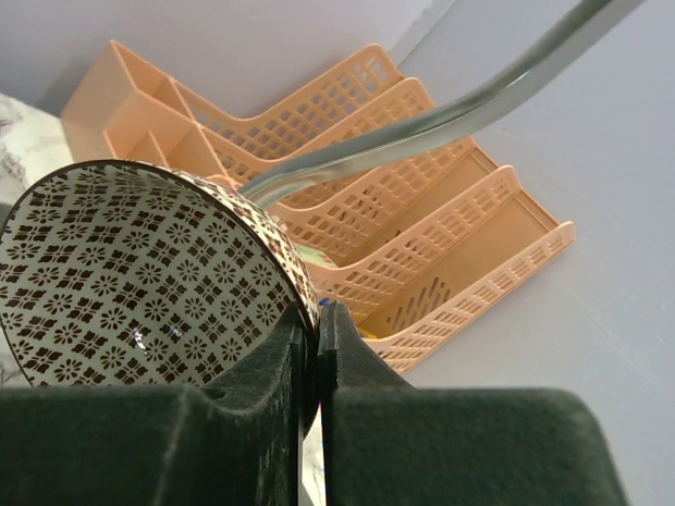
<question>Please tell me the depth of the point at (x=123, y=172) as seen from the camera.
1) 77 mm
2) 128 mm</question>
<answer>2</answer>
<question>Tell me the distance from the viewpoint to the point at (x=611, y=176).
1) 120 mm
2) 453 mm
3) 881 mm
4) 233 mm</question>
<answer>2</answer>
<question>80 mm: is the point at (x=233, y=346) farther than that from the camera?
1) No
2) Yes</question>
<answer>2</answer>
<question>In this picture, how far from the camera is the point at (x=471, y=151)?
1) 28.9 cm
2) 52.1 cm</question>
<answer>2</answer>
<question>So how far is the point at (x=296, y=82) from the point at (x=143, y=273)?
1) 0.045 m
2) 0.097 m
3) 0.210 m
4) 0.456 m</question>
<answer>4</answer>
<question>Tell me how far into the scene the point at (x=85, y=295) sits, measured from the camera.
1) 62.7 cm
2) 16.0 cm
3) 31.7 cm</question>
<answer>2</answer>
